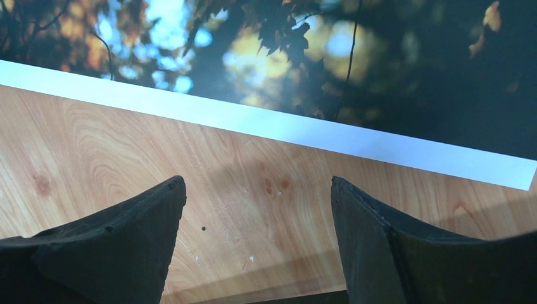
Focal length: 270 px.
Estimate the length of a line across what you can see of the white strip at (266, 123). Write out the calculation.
True size ≈ 1.6 cm
Edges: (264, 136), (269, 110)
Apparent size = √((269 - 264)² + (136 - 110)²) = 26 px
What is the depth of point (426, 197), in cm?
17.0
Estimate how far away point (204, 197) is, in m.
0.186
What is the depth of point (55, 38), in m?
0.174
